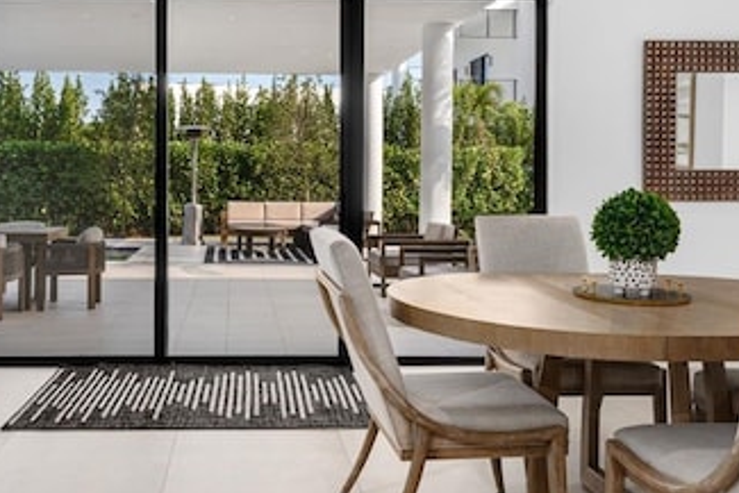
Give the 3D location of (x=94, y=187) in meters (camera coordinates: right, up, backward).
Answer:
(-1.63, 0.35, -4.43)

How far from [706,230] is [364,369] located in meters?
3.17

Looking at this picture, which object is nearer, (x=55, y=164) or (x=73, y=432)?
(x=73, y=432)

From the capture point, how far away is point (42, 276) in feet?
14.5

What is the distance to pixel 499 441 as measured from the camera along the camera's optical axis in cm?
236

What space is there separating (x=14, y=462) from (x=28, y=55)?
2.41m

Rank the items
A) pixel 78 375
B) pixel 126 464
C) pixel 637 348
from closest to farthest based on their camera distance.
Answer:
pixel 637 348 → pixel 126 464 → pixel 78 375

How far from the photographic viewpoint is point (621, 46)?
183 inches

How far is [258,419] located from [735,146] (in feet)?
10.3

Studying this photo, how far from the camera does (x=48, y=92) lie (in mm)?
4298

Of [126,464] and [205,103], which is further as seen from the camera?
[205,103]

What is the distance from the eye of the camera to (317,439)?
11.3 ft

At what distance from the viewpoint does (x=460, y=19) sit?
15.2ft

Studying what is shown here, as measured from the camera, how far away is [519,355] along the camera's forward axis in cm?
325

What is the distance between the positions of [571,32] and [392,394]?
121 inches

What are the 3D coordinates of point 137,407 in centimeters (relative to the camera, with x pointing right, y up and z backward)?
(-112, -78, -371)

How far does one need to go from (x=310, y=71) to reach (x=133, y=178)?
1233 mm

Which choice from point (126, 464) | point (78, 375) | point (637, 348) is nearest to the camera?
point (637, 348)

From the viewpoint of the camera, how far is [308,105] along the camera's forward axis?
460cm

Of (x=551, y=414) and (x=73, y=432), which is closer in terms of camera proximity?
(x=551, y=414)

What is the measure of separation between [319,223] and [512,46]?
61.4 inches

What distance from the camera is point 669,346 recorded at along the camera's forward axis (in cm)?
211

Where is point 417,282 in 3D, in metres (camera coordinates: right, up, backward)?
(0.16, -0.13, -2.89)
